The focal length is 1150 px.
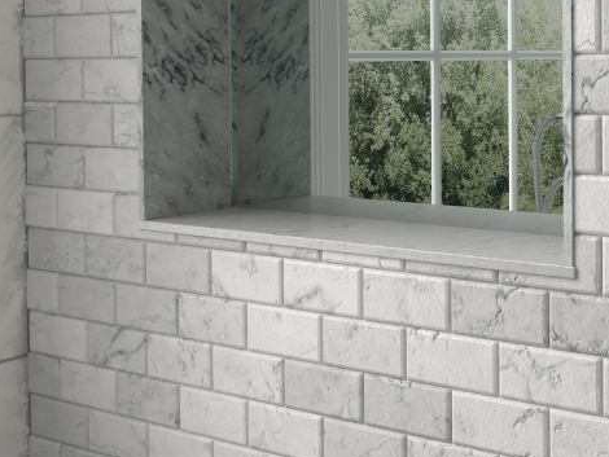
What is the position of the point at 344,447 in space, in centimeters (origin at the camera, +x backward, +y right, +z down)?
(-152, 5, 28)

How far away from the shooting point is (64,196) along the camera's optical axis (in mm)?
1834

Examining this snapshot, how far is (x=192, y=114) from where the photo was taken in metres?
1.77

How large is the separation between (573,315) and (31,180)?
3.16 feet

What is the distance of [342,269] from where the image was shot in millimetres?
1489

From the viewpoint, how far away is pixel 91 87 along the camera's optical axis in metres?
1.77

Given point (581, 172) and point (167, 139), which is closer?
point (581, 172)

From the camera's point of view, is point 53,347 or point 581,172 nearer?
point 581,172

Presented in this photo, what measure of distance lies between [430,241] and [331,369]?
0.70 ft

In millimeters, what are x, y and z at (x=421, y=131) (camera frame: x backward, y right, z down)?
(-1603, 164, -135)

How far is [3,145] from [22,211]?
0.37 feet

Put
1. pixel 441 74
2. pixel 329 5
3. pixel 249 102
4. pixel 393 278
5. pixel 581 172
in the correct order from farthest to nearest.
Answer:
pixel 249 102 > pixel 329 5 > pixel 441 74 > pixel 393 278 > pixel 581 172

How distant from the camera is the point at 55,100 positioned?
1830 mm

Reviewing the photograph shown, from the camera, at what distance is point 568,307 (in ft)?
4.21

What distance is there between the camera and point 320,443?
1550 mm

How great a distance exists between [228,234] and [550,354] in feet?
1.65

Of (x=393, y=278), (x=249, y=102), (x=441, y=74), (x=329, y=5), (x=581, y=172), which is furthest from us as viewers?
(x=249, y=102)

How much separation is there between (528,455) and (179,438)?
22.8 inches

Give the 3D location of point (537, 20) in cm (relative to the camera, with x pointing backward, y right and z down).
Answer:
(-146, 30, -27)

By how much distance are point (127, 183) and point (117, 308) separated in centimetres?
19

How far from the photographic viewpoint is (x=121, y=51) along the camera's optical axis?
5.63ft

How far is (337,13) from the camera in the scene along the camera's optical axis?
5.50 ft

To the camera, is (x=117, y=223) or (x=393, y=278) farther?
(x=117, y=223)
